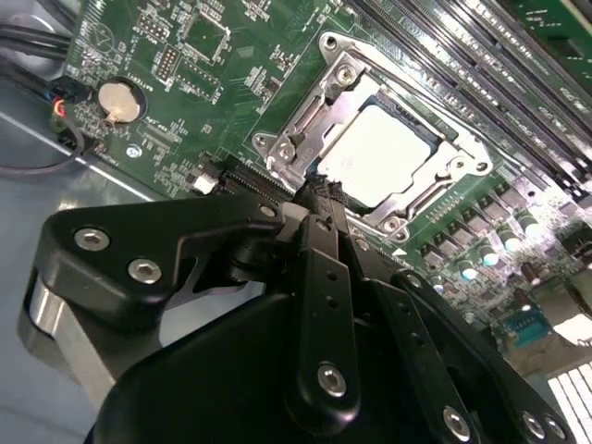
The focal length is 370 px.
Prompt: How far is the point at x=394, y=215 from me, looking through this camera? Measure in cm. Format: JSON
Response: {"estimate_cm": 19.5}

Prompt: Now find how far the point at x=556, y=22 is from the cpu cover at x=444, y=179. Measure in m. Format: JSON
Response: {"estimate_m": 0.076}

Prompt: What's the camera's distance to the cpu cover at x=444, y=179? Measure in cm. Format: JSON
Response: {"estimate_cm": 18.0}

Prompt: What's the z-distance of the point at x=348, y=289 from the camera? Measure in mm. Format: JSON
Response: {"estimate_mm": 91}

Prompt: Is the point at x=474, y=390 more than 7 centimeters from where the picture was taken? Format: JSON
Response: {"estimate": true}

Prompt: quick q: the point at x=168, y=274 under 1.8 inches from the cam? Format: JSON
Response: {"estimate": false}

